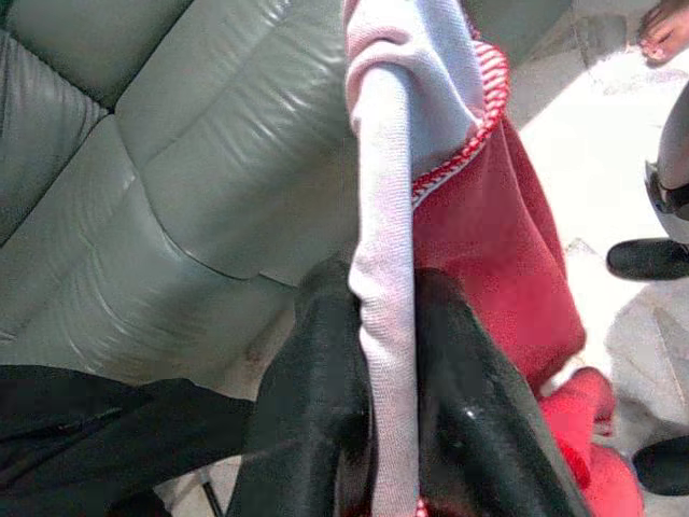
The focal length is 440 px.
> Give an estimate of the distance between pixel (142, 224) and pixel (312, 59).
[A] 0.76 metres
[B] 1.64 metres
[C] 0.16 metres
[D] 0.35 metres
D
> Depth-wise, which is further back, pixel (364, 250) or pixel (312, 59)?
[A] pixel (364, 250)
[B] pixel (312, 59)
B
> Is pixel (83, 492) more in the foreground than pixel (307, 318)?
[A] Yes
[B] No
B
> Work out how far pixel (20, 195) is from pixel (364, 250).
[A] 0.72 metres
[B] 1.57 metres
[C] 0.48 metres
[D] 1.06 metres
D
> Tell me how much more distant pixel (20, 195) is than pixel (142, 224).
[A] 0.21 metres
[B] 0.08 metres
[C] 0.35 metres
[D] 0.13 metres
A
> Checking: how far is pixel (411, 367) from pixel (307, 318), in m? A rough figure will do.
0.02 metres
